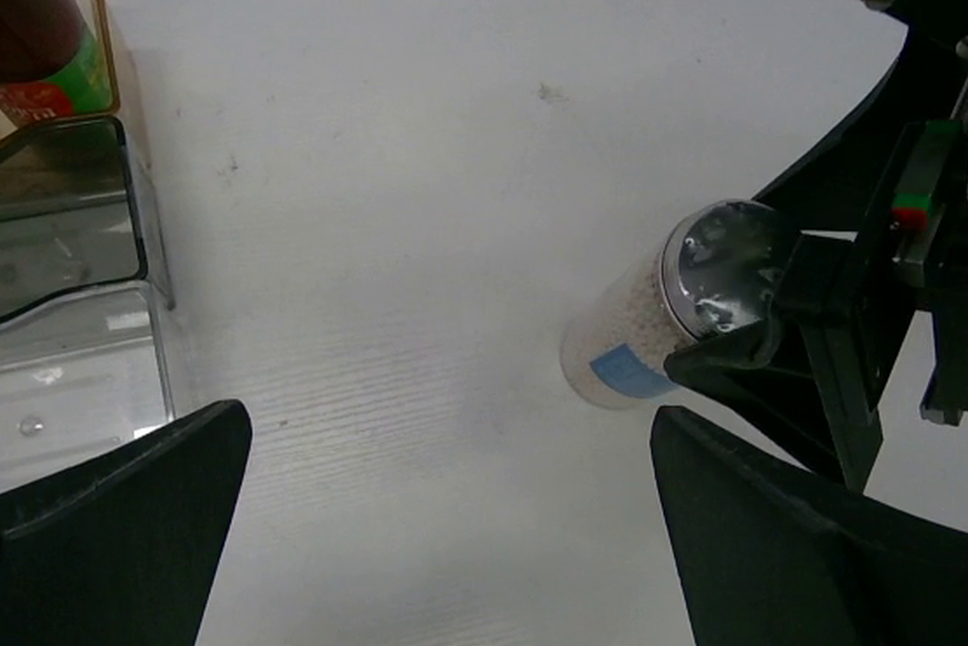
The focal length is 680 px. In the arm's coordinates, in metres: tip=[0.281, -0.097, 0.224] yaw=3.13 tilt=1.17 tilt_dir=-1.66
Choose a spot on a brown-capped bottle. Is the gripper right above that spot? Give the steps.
Brown-capped bottle: pixel (0, 7)
Spot straight below the gripper: (392, 487)
Offset right in the image ≈ -0.158 m
Offset up in the image ≈ 0.161 m
Image right, in the arm's axes = (cos(yaw), sin(yaw)) = (cos(3.13), sin(3.13)) = (-1.000, 0.012)
Image up, in the arm's axes = (-sin(yaw), cos(yaw)) = (-0.012, -1.000)
Move = offset right · image right + offset up · image up = -0.158 · (-1.000, 0.012) + 0.161 · (-0.012, -1.000) = (0.156, -0.163) m
New position = tip + move = (0.281, -0.097) + (0.156, -0.163) = (0.437, -0.260) m
Distance to move = √(0.156² + (-0.163)²) = 0.226 m
Lined up (within 0.02 m)? 0.226 ≥ 0.02, so no
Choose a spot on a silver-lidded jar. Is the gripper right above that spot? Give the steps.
Silver-lidded jar: pixel (709, 281)
Spot straight below the gripper: (392, 487)
Offset right in the image ≈ 0.097 m
Offset up in the image ≈ 0.061 m
Image right, in the arm's axes = (cos(yaw), sin(yaw)) = (cos(3.13), sin(3.13)) = (-1.000, 0.012)
Image up, in the arm's axes = (-sin(yaw), cos(yaw)) = (-0.012, -1.000)
Move = offset right · image right + offset up · image up = 0.097 · (-1.000, 0.012) + 0.061 · (-0.012, -1.000) = (-0.098, -0.060) m
New position = tip + move = (0.281, -0.097) + (-0.098, -0.060) = (0.183, -0.157) m
Distance to move = √((-0.098)² + (-0.060)²) = 0.115 m
Lined up (within 0.02 m)? 0.115 ≥ 0.02, so no
